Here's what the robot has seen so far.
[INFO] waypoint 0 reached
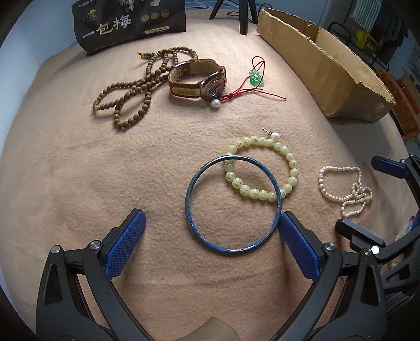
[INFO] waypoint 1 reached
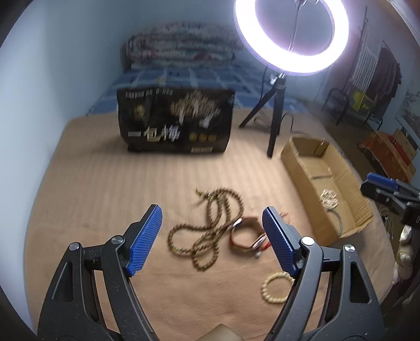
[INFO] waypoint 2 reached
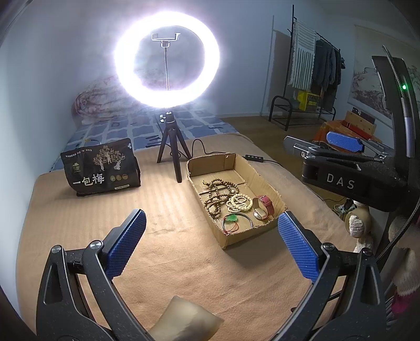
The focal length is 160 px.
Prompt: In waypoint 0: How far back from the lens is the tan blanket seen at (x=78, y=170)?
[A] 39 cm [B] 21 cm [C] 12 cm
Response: C

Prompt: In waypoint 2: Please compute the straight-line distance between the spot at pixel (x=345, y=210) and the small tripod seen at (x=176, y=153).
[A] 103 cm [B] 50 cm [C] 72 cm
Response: A

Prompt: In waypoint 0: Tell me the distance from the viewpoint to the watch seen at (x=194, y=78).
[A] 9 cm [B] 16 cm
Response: B

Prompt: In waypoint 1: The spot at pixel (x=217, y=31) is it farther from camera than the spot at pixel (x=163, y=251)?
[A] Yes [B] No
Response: A

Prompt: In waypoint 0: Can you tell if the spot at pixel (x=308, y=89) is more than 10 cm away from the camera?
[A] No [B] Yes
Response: B

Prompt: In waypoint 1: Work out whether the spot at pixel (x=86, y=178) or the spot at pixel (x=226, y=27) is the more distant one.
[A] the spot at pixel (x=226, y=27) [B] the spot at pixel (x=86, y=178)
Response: A

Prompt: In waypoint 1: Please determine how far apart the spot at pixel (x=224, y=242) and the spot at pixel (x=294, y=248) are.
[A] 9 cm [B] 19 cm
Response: B

